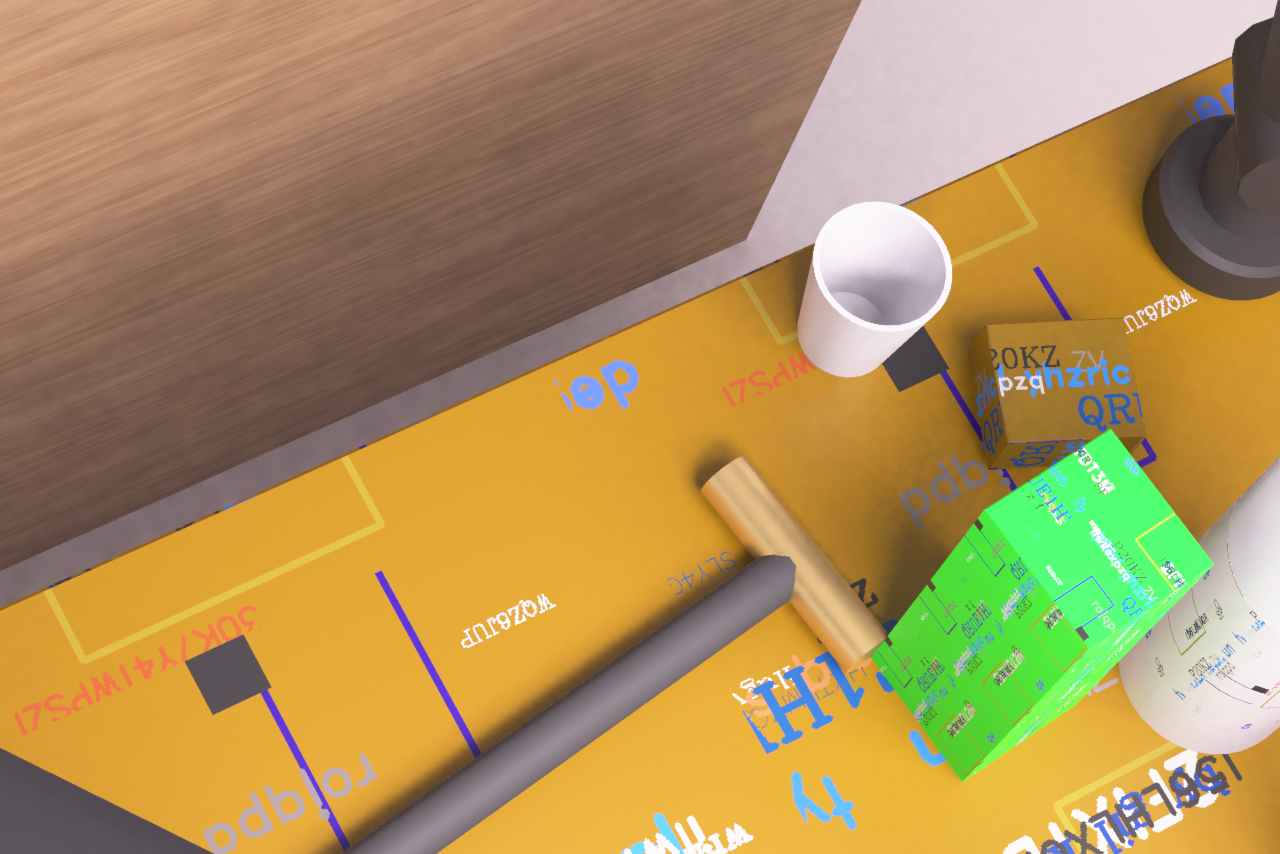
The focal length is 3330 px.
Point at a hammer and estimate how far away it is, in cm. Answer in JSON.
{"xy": [652, 664], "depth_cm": 152.1}
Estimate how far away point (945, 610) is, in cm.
147.3
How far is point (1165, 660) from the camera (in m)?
1.535
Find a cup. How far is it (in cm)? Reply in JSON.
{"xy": [872, 284], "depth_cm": 162.6}
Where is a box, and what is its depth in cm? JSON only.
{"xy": [1053, 389], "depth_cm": 160.1}
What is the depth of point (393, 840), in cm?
146.8
